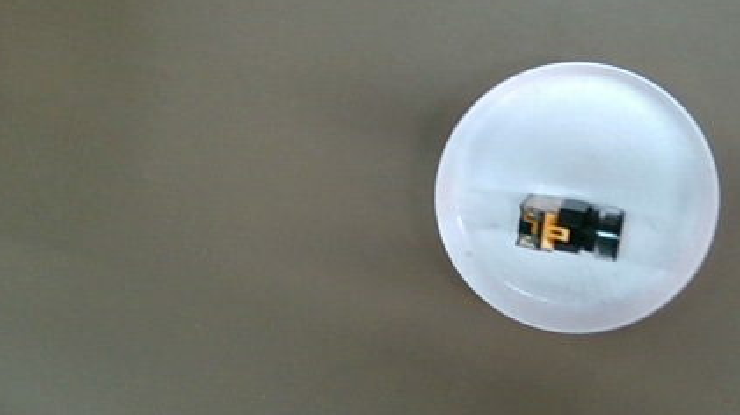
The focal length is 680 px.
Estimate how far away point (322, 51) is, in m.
0.465
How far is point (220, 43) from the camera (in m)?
0.474
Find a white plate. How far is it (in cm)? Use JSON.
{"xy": [586, 131], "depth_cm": 44.5}
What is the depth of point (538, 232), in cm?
43.7
